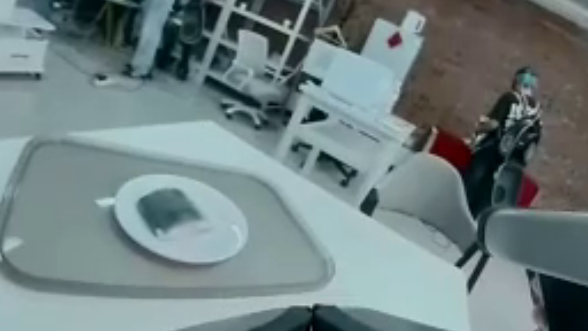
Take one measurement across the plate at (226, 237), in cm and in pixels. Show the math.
True size ≈ 15.6 cm
Opposite edges: (114, 198), (245, 242)
Apparent size = √((245 - 114)² + (242 - 198)²) = 138 px
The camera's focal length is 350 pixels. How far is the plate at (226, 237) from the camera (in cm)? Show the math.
Depth = focal length × true size / apparent size = 350 × 15.6 / 138 = 39.6 cm
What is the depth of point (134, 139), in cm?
51.8
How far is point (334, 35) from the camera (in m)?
3.851
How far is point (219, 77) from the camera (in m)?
3.909
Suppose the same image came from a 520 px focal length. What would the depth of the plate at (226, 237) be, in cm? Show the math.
Depth = focal length × true size / apparent size = 520 × 15.6 / 138 = 58.8 cm
